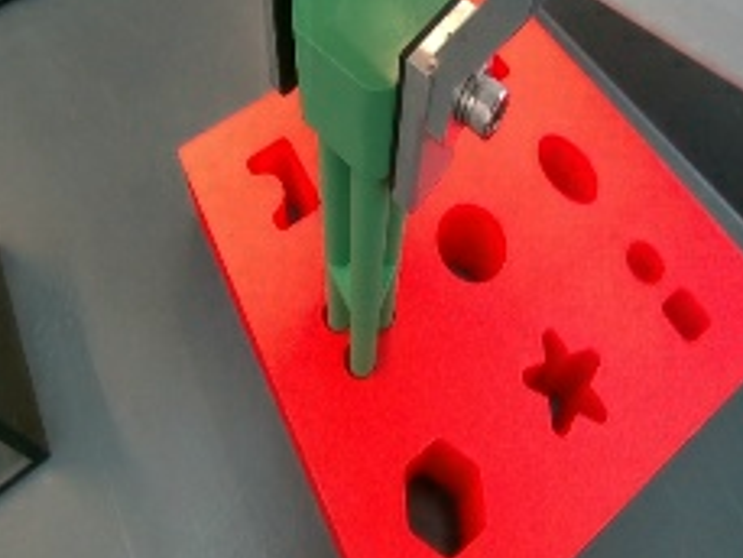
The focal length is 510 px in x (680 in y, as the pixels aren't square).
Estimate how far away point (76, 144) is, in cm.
34.6
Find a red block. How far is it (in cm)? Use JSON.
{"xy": [569, 316], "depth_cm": 24.0}
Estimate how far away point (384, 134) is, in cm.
12.7
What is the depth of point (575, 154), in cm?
28.3
